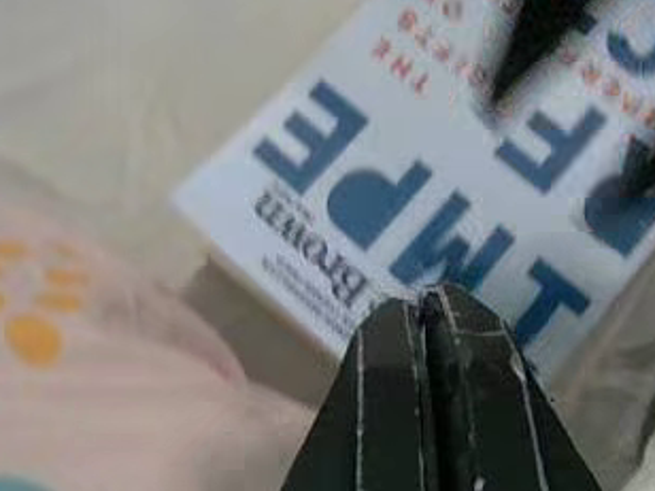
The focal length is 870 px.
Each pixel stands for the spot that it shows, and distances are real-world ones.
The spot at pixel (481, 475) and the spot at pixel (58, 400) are 0.191 m apart.
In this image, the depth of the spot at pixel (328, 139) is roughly 0.366 m.
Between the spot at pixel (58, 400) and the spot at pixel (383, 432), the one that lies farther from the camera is the spot at pixel (58, 400).
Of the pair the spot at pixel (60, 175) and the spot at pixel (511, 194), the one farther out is the spot at pixel (60, 175).
